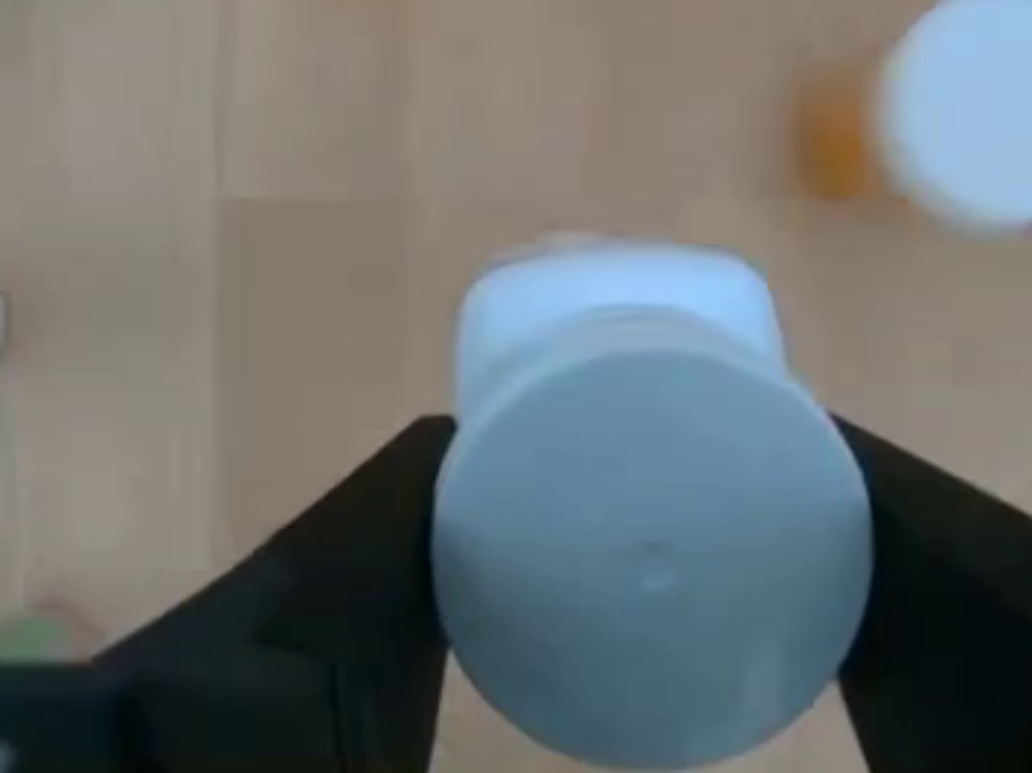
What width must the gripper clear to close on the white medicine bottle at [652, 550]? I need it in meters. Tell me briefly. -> I'd put it at 0.038 meters.
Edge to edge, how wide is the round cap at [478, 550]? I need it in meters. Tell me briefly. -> 0.039 meters, roughly.
